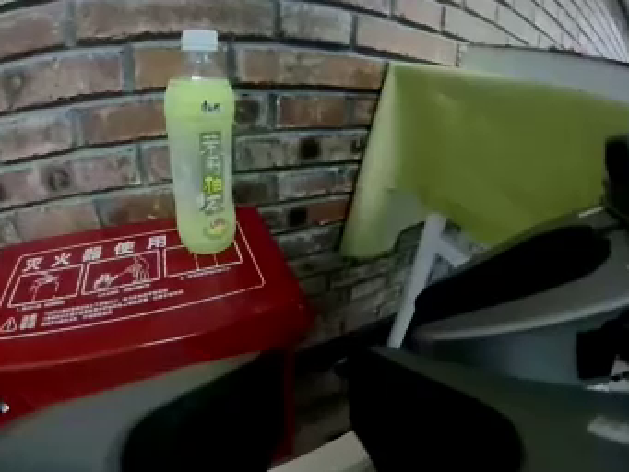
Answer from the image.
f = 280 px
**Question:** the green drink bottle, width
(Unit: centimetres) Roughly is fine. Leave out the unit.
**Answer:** 6

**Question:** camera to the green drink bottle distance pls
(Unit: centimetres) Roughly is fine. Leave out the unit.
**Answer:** 23

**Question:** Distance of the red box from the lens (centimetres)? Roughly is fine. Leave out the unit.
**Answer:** 23

